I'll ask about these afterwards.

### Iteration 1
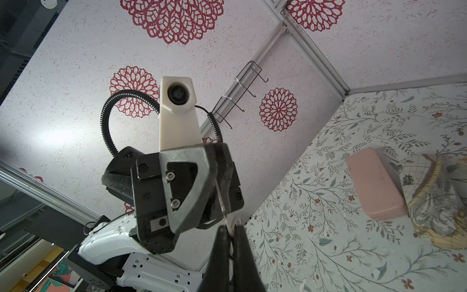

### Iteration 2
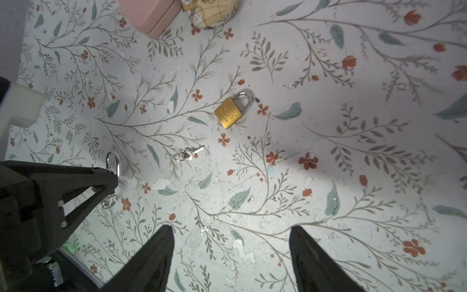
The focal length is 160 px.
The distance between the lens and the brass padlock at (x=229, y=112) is 18 cm.
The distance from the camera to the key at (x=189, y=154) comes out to 21 cm.
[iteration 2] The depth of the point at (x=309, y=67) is 16 cm.
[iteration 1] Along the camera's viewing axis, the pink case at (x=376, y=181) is 35 cm out.
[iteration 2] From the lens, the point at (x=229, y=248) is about 19 cm away.
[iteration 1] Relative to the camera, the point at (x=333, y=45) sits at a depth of 59 cm.
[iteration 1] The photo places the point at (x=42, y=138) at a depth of 57 cm.
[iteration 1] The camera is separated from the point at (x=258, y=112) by 68 cm.
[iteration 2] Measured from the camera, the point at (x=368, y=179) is 15 cm away.
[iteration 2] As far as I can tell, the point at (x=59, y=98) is 29 cm from the camera.
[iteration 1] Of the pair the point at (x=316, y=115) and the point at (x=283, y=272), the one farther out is the point at (x=316, y=115).
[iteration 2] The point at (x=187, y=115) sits 21 cm from the camera.
